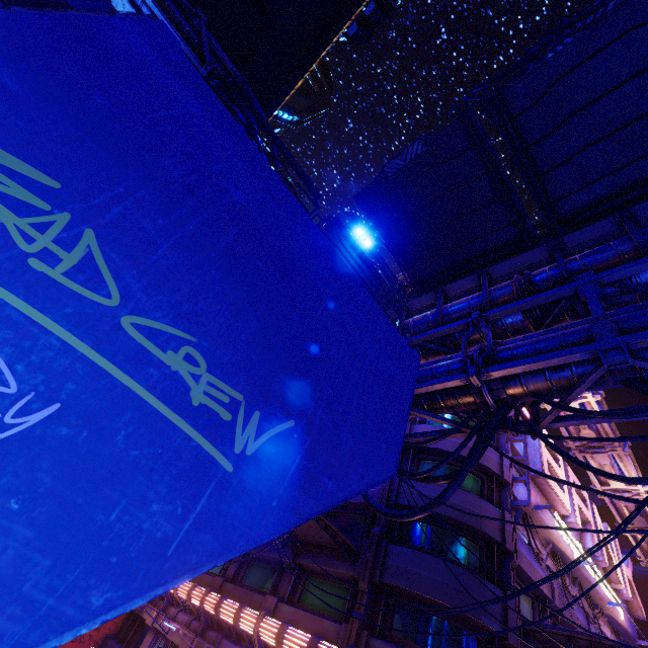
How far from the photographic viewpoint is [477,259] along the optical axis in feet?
34.7

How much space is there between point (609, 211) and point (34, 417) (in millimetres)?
11890

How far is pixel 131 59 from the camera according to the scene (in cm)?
415

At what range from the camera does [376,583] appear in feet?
41.8

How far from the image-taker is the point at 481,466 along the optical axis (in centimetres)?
1566

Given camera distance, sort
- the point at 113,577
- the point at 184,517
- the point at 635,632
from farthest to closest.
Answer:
the point at 635,632 > the point at 184,517 > the point at 113,577

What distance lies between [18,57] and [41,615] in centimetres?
481

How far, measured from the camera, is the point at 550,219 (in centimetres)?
926

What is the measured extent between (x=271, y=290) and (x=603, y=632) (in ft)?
90.8

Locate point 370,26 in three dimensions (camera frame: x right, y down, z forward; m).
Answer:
(10.91, -70.39, 76.75)

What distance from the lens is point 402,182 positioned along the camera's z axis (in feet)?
33.4

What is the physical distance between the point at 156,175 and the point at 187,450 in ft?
10.3

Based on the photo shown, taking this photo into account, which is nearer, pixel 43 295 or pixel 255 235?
pixel 43 295

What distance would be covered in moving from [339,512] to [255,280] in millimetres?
16867

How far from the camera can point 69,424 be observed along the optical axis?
2561 mm

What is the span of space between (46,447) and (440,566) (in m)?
14.6

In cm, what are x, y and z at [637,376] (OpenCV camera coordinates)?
(598, 100, 619)

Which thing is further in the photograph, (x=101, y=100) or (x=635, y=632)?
(x=635, y=632)

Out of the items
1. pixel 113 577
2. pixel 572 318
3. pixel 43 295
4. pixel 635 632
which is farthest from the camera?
pixel 635 632

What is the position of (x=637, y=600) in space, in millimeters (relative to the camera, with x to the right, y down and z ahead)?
(19314, 17067, 19969)

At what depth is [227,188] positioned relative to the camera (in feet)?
15.1

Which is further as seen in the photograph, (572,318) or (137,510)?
(572,318)

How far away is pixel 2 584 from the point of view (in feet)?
6.81
